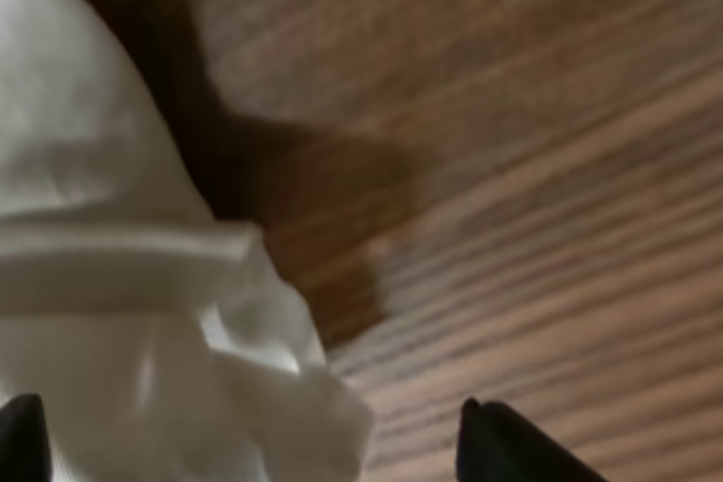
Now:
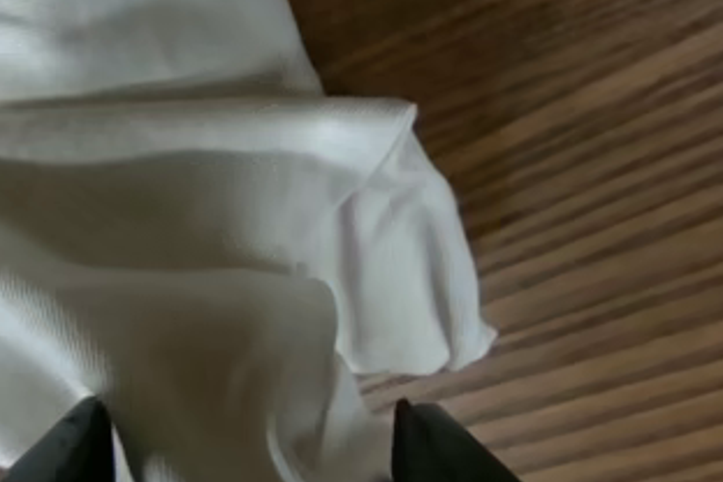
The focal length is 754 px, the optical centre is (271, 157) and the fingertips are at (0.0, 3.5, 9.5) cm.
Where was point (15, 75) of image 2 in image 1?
out of view
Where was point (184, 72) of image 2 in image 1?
[73, 201]
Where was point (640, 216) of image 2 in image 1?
[492, 318]
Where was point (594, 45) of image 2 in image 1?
[433, 176]
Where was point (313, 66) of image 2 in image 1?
[199, 189]
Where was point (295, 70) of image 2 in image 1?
[178, 196]
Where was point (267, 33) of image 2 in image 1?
[147, 168]
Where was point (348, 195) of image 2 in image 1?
[210, 302]
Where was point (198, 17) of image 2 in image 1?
[86, 157]
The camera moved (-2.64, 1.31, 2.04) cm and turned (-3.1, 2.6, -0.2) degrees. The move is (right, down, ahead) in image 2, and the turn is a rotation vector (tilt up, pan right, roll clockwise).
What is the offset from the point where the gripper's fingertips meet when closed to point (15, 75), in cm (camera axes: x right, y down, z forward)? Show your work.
In image 1: out of view, so can't triangulate
Depth by eye ≈ 11.5 cm
Right of the camera = (x − centre x) × depth ÷ focal length = (15 − 271) × 11.5 ÷ 754 = -3.9 cm
Down from the camera = (y − centre y) × depth ÷ focal length = (75 − 157) × 11.5 ÷ 754 = -1.3 cm
From the fingertips = (right, down, depth) − fingertips = (-3.9, -1.3, 11.5) − (0.0, 3.5, 9.5) = (-3.9, -4.8, 2.0) cm
Between the fingers? no
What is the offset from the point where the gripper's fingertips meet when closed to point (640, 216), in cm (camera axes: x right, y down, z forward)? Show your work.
In image 1: (492, 318)
Lens distortion: small
Corrected for the turn = (492, 318) rotated by (3.1, -2.6, 0.2) degrees = (453, 275)
Disparity in x = 453 − 640 = -187 px
Pixels from centre = 453 − 271 = 182 px
Depth = (focal length × move right − pixels from centre × move ahead) ÷ disparity = (754 × (-2.64) − 182 × 2.04) ÷ (-187) = (-1990.56 − 371.28) ÷ (-187) = -2361.84 ÷ (-187) = 12.6 cm
Right of the camera = (x − centre x) × depth ÷ focal length = (640 − 271) × 12.6 ÷ 754 = 6.2 cm
Down from the camera = (y − centre y) × depth ÷ focal length = (216 − 157) × 12.6 ÷ 754 = 1.0 cm
From the fingertips = (right, down, depth) − fingertips = (6.2, 1.0, 12.6) − (0.0, 3.5, 9.5) = (6.2, -2.5, 3.1) cm
Between the fingers? no
